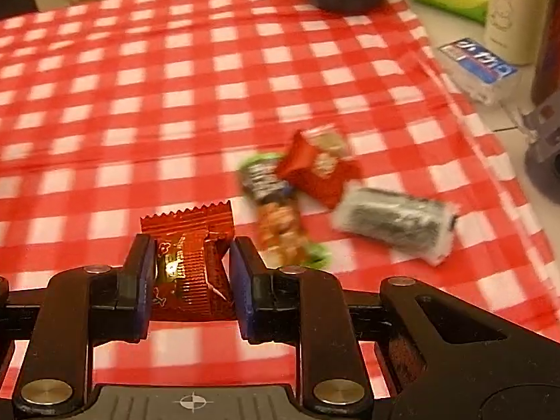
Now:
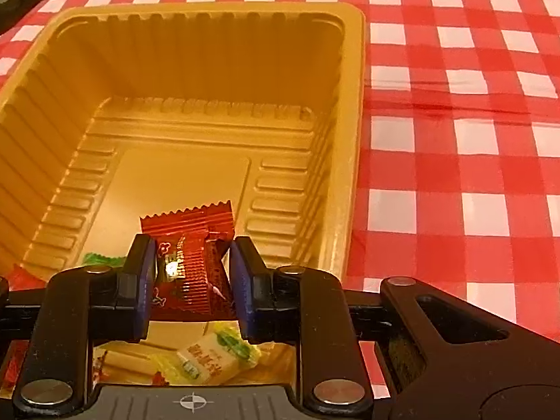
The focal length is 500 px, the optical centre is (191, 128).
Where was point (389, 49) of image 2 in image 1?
[26, 131]
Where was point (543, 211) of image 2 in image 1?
[89, 223]
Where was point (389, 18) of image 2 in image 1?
[36, 108]
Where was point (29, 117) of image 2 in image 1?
out of view
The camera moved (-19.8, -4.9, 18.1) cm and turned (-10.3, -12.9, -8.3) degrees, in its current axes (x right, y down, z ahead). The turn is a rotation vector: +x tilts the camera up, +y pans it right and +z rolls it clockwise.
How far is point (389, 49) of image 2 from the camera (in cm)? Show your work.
In image 1: (26, 131)
Lens distortion: too large to triangulate
Depth by eye ≈ 34.8 cm
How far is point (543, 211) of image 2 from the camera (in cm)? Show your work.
In image 1: (89, 223)
Lens distortion: too large to triangulate
Depth by eye ≈ 23.0 cm
